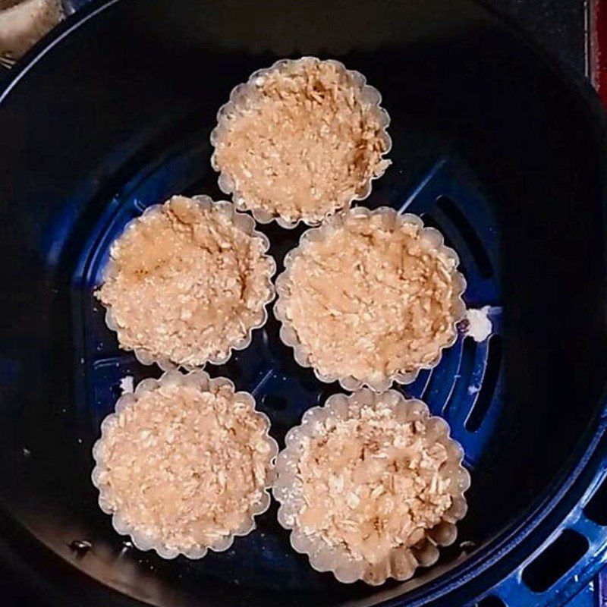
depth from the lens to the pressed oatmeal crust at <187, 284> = 67 centimetres
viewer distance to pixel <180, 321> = 67 centimetres
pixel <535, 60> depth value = 62 centimetres
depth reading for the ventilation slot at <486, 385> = 66 centimetres
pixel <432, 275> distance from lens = 66 centimetres
